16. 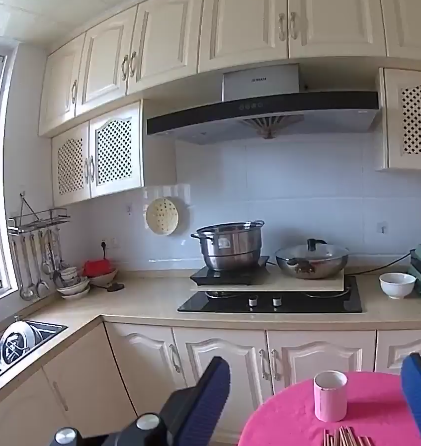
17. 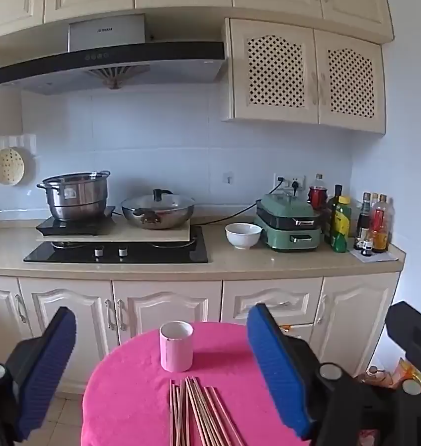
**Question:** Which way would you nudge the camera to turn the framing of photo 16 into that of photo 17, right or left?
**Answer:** right

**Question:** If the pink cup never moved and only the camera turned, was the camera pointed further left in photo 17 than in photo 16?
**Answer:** no

